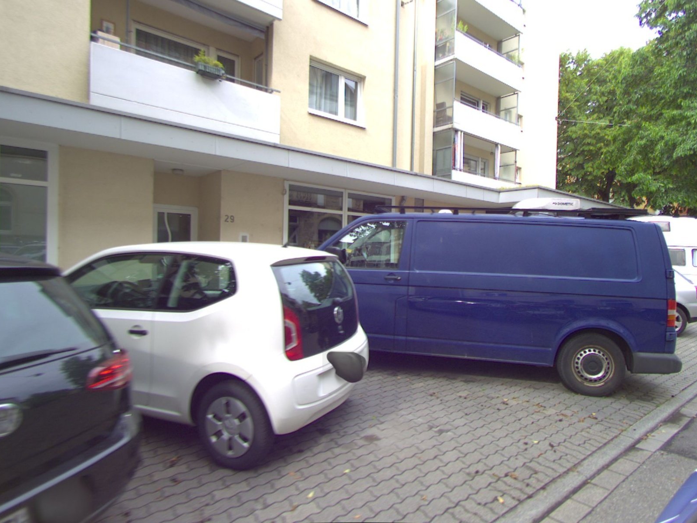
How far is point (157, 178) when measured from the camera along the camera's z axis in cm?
996

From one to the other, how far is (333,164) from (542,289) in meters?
5.98

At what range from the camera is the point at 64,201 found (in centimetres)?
777

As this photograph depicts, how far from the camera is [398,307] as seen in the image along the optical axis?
16.6 feet

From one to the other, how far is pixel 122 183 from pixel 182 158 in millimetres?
1173

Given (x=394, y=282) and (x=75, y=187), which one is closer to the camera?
(x=394, y=282)

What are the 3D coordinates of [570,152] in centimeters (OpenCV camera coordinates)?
(1488, -698, 2838)

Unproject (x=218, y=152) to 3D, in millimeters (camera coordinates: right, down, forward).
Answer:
(-2380, -1914, 7961)

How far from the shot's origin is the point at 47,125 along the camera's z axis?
6.33 meters

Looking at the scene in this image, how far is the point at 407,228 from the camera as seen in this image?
515cm

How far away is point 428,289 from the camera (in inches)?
196

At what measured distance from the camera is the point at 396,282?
16.6 ft

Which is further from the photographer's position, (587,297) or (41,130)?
(41,130)

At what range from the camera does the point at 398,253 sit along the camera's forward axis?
17.2 feet

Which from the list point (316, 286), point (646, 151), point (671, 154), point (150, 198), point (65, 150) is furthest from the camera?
point (646, 151)

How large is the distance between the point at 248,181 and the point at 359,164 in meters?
2.57

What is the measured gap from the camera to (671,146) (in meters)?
14.0

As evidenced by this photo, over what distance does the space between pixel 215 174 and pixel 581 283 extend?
7.85 m

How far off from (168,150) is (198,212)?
2.83 m

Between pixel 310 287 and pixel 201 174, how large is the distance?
747 cm

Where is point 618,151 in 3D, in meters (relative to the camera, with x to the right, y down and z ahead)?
(11.89, -4.64, 18.61)

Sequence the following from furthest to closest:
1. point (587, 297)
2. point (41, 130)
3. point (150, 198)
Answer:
point (150, 198) > point (41, 130) > point (587, 297)

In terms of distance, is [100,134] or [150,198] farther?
[150,198]
